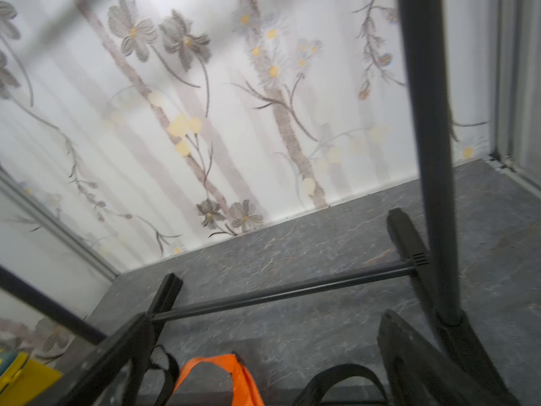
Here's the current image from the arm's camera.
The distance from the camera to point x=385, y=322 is 3.7 inches.
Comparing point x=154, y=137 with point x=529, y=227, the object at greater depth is point x=154, y=137.
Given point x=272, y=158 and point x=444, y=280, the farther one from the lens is point x=272, y=158.
